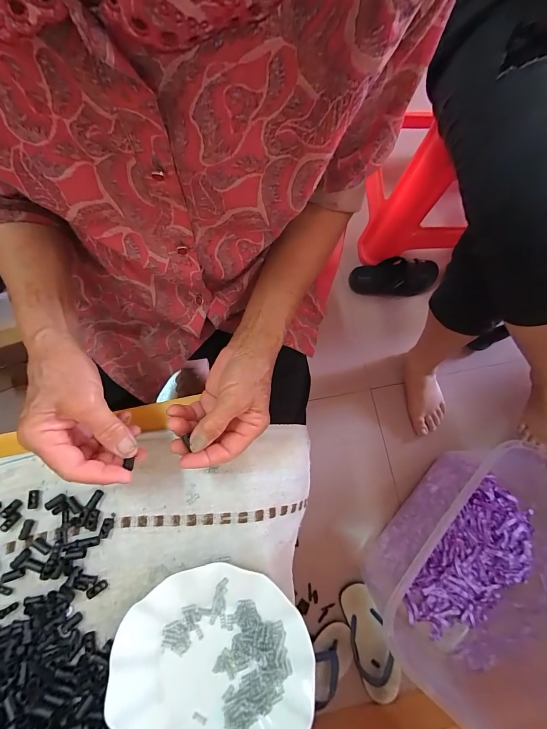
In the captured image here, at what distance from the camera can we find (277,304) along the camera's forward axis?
35.6cm

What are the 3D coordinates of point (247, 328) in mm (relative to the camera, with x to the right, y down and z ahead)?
(-27, -38, 352)

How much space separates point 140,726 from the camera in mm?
299

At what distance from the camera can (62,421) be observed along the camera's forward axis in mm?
270

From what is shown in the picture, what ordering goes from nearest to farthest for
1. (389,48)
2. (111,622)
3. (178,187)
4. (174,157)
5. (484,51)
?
(389,48)
(174,157)
(178,187)
(111,622)
(484,51)

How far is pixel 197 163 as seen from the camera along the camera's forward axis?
0.255 metres

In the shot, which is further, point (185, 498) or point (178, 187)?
point (185, 498)

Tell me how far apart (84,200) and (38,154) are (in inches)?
1.60

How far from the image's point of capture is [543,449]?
2.013ft

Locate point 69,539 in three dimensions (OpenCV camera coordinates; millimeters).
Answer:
(-208, 178, 339)

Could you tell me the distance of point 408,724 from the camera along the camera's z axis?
0.655 m

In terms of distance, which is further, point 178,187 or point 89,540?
point 89,540

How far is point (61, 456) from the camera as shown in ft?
0.873

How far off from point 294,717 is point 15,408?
90.0 centimetres

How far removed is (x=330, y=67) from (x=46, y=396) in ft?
0.999

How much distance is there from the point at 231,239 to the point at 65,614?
0.406m

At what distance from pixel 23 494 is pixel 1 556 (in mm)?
61

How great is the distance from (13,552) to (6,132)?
1.223 feet

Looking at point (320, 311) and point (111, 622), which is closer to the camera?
point (111, 622)

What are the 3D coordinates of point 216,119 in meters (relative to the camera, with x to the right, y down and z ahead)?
(-0.038, -0.165, 0.224)

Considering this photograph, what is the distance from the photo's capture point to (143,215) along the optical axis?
30.7cm

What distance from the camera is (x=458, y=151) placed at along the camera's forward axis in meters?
0.427

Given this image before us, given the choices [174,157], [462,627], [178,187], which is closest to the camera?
[174,157]
